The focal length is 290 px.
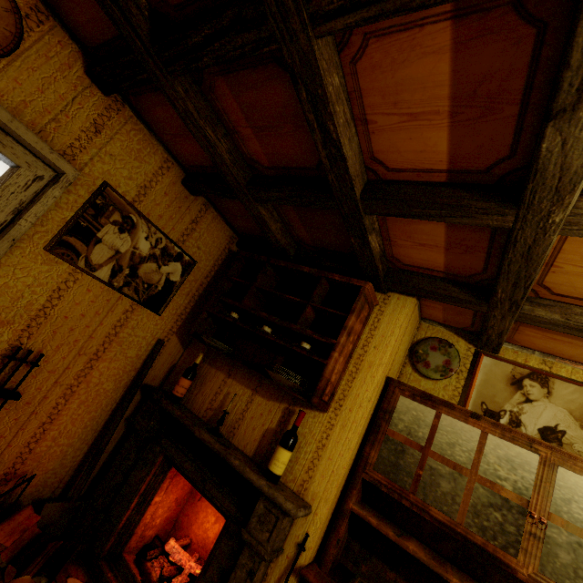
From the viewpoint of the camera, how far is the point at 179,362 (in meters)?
2.87

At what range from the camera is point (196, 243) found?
2717 millimetres

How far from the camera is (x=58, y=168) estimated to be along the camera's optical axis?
1.76m

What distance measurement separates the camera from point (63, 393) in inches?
83.9

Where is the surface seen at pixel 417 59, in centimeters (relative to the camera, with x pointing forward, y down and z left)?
(100, -80, -43)

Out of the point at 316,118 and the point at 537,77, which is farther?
the point at 316,118

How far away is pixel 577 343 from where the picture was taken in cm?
194

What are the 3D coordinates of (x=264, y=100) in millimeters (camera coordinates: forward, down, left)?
(1457, -954, 134)

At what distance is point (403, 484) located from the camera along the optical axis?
1.80 metres

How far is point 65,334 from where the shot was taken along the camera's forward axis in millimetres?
2045

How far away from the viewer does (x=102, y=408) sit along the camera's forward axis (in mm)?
2395

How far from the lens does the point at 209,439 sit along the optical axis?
210 cm

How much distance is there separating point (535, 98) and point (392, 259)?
1.25m

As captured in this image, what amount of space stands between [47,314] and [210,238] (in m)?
1.40

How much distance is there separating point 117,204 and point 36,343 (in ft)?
3.53

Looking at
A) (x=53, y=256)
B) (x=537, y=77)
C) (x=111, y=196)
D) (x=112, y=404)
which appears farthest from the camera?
(x=112, y=404)

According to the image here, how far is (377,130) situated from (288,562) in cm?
242

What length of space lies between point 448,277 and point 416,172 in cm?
89

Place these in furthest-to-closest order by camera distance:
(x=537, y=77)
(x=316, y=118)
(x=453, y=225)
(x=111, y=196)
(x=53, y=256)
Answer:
(x=111, y=196), (x=53, y=256), (x=453, y=225), (x=316, y=118), (x=537, y=77)

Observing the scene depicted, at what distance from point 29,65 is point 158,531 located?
3.42 metres

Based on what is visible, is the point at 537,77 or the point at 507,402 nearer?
the point at 537,77

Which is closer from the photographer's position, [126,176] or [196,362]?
[126,176]

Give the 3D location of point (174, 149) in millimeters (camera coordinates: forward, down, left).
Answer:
(2268, -1102, 911)
